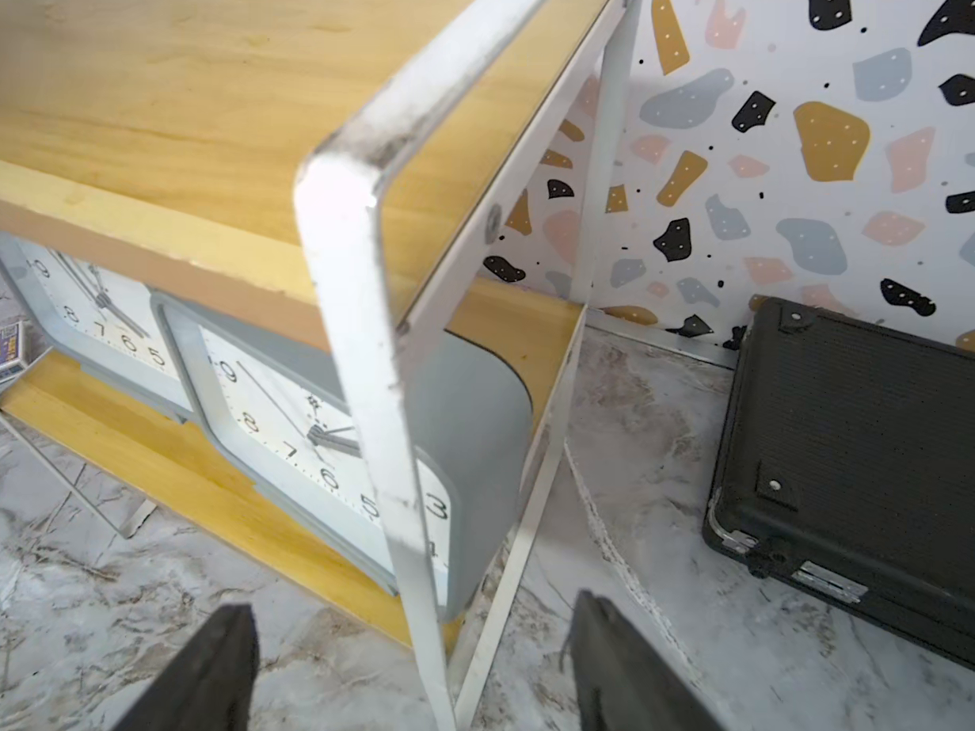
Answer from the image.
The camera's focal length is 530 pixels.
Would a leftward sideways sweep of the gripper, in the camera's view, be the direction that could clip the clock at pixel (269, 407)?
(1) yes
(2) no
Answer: 1
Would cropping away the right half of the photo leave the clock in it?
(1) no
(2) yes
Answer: 2
